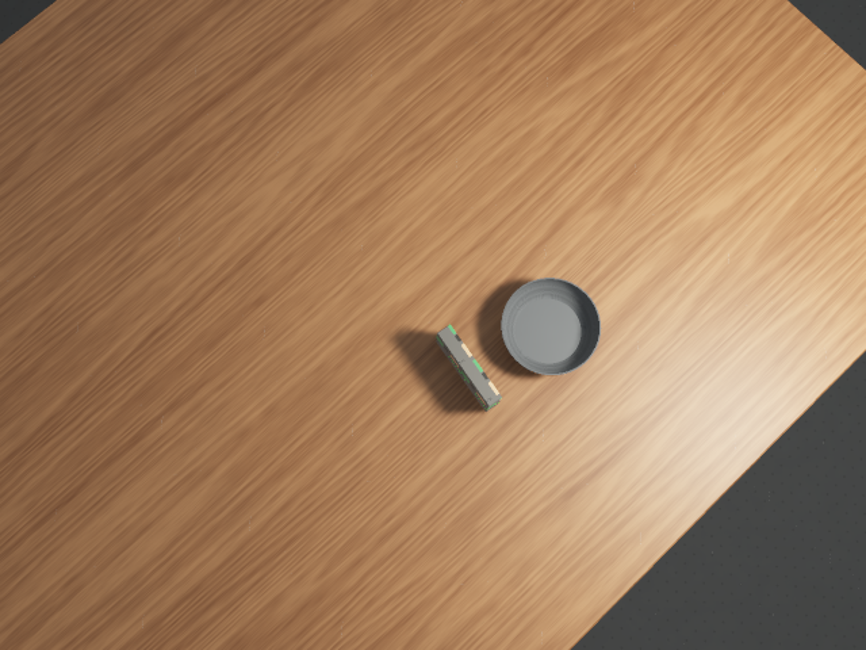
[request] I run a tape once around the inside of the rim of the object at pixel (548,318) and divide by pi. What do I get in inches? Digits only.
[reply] 4.3
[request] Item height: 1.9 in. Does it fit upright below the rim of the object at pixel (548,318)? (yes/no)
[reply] No
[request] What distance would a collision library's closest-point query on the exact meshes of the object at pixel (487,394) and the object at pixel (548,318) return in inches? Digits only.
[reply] 1.6
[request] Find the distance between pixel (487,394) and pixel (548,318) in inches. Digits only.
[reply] 5.2
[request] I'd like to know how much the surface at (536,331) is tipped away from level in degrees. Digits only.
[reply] 0
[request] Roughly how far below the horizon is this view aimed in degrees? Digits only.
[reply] 78
